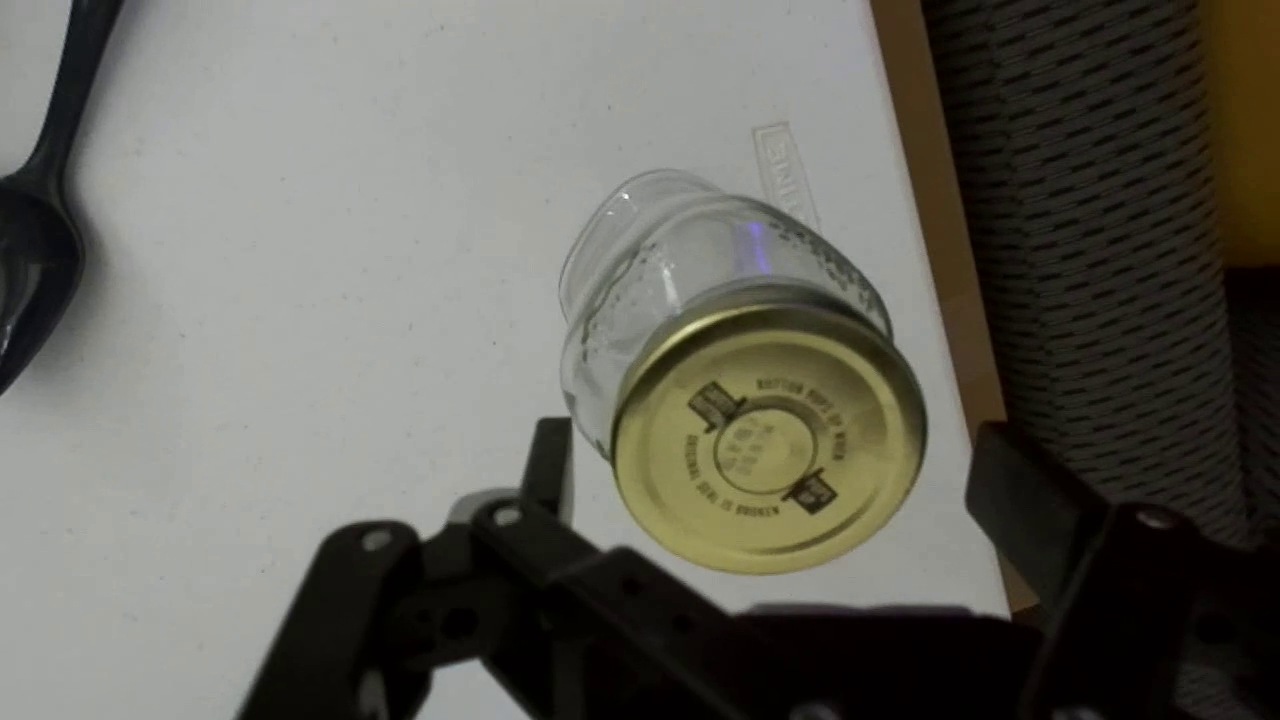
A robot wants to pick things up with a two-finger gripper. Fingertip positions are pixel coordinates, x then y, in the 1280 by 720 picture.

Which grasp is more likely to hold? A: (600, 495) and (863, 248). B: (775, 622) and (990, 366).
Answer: A

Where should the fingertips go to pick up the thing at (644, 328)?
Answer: [[587, 490], [886, 264]]

